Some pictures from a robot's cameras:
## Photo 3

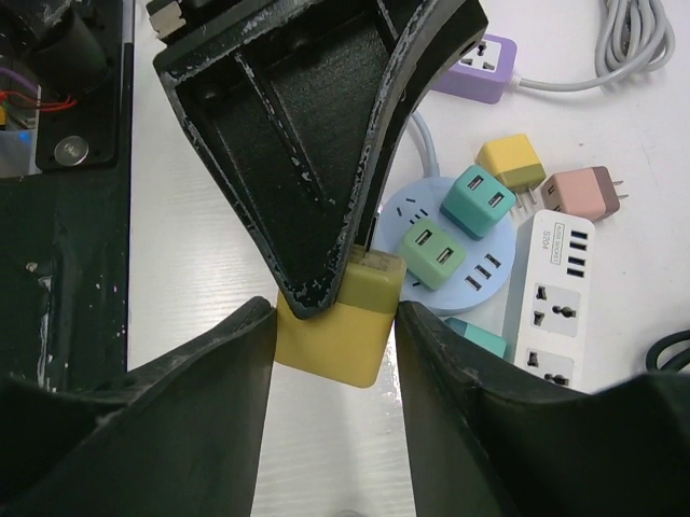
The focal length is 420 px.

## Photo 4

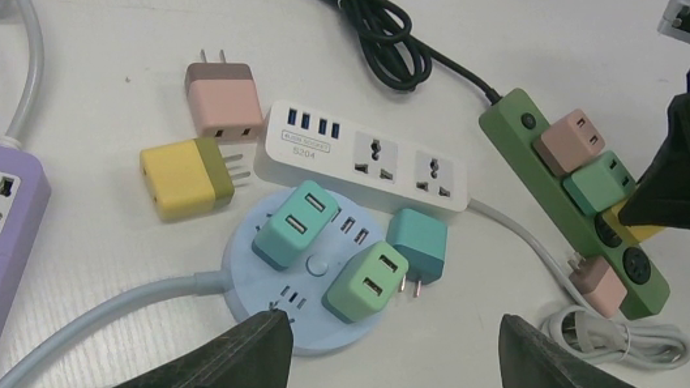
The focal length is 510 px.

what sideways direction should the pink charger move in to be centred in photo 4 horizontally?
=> right
